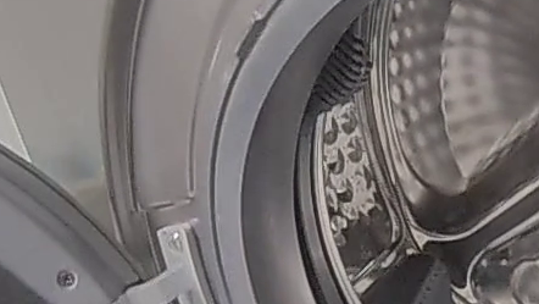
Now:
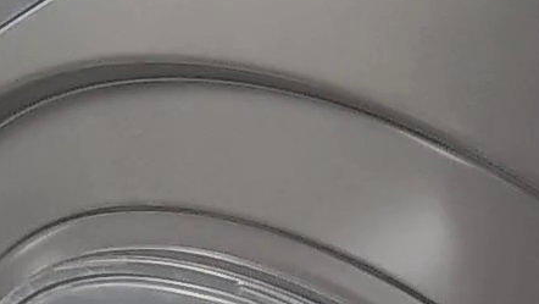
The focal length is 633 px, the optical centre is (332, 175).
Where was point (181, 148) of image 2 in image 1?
out of view
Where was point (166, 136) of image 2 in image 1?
out of view
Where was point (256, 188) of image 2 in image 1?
out of view
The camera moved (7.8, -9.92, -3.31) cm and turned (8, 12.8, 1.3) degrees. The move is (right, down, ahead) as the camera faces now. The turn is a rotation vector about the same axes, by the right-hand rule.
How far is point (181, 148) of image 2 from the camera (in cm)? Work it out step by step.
Match in image 1: out of view, so can't triangulate
Estimated depth ≈ 20.1 cm
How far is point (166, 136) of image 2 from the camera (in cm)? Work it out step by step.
Match in image 1: out of view, so can't triangulate
Estimated depth ≈ 20.1 cm
